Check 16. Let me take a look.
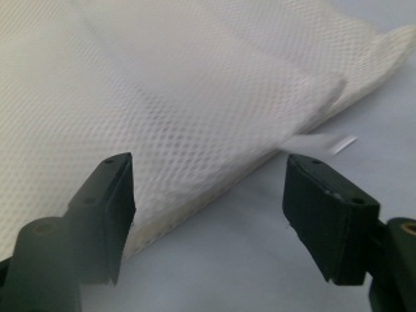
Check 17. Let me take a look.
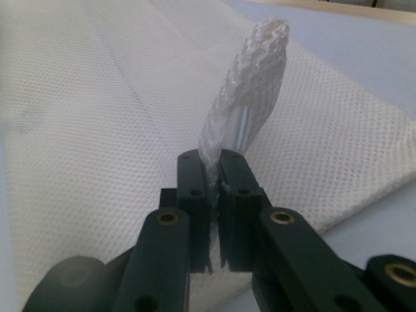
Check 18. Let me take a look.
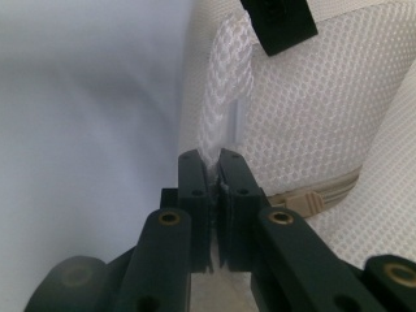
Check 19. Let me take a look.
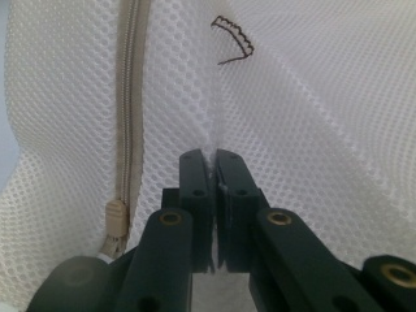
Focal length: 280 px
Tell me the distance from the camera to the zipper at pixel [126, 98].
Roughly 10.5 cm.
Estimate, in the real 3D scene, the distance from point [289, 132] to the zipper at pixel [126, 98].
My estimate is 9.5 cm.
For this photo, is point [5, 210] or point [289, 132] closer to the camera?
That's point [5, 210].
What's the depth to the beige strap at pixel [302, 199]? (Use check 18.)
Its depth is about 13.2 cm.
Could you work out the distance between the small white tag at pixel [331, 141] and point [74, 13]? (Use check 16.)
Just about 22.2 cm.
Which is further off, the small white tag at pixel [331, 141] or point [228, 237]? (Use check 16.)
The small white tag at pixel [331, 141], I'd say.
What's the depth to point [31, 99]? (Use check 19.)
Approximately 11.6 cm.
